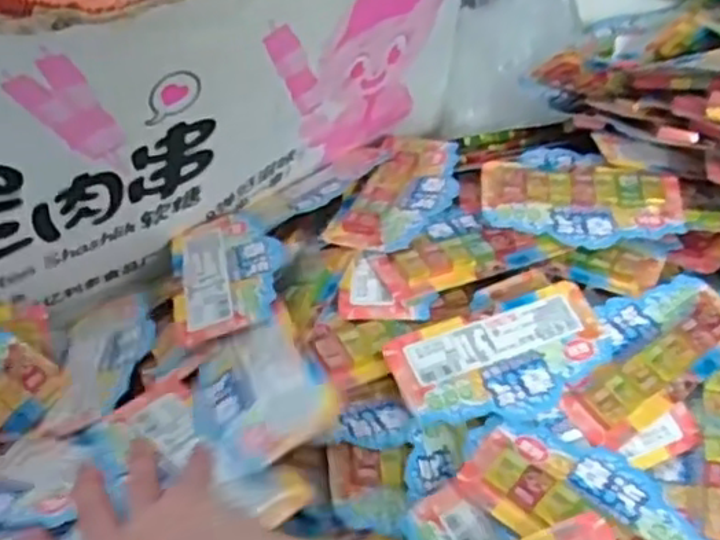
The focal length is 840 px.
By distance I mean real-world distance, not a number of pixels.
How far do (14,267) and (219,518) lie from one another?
270 mm

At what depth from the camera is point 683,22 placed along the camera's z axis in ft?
2.357

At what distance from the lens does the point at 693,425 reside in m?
0.529

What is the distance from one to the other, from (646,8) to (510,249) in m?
0.438

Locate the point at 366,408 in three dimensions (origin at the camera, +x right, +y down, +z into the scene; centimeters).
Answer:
(0.4, 8.9, 53.4)

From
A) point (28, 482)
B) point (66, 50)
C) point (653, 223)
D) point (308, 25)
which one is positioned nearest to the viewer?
point (66, 50)

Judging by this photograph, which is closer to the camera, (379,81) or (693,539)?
(693,539)

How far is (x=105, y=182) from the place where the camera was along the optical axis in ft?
1.773

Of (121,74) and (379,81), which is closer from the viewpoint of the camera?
(121,74)

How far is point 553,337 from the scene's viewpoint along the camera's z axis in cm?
55.4

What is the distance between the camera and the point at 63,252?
0.578 m

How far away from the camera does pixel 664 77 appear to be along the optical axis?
690 millimetres

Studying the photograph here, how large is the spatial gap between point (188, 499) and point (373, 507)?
133 mm

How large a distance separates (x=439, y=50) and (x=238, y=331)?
34.8cm

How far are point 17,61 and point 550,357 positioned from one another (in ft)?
1.187

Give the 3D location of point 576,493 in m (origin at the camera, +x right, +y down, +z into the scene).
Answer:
(0.124, 0.128, 0.477)

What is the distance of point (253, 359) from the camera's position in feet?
1.691

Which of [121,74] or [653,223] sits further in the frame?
[653,223]

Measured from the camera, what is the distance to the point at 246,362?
51.7 cm

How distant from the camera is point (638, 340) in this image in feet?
1.829

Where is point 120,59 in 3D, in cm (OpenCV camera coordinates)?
(-13.0, -11.4, 45.8)

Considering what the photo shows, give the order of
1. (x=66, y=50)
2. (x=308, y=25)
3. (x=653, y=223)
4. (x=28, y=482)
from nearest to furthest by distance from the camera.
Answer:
(x=66, y=50)
(x=28, y=482)
(x=308, y=25)
(x=653, y=223)

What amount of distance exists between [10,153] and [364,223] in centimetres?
24.0
